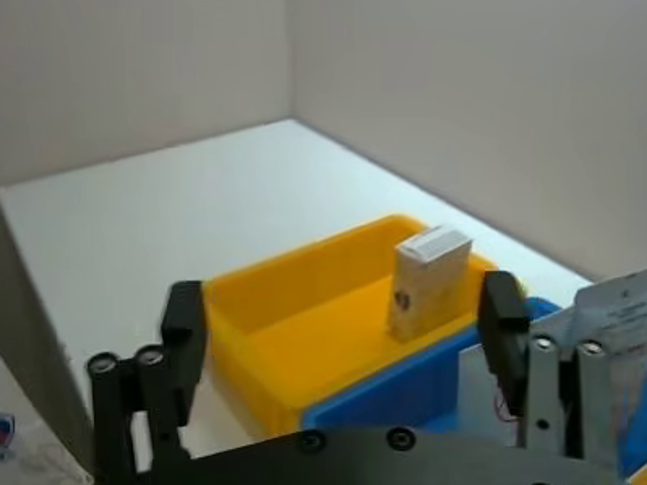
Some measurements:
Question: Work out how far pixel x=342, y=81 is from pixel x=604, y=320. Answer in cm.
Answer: Around 66.6 centimeters.

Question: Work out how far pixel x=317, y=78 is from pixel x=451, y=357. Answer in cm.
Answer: Around 65.2 centimeters.

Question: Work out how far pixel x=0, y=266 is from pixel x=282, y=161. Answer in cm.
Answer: Around 47.5 centimeters.

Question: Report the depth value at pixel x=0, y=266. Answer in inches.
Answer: It's 39.2 inches away.

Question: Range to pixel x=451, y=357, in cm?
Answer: That's 46.7 centimeters.

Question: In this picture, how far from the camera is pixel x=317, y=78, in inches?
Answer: It's 39.8 inches away.

